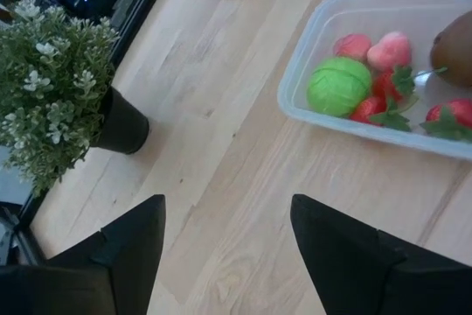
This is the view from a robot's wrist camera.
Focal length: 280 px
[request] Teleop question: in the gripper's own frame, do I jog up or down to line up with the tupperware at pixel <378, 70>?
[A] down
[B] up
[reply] B
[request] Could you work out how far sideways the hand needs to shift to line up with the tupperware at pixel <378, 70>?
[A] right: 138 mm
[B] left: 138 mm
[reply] A
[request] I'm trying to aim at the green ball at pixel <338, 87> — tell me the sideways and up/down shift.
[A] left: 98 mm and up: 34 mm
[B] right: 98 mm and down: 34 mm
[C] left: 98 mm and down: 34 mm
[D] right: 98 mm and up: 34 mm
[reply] D
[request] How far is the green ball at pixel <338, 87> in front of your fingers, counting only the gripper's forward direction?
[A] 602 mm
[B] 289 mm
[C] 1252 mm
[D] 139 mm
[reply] D
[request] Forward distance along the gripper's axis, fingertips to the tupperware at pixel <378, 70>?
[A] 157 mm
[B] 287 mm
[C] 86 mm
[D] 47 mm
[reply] A
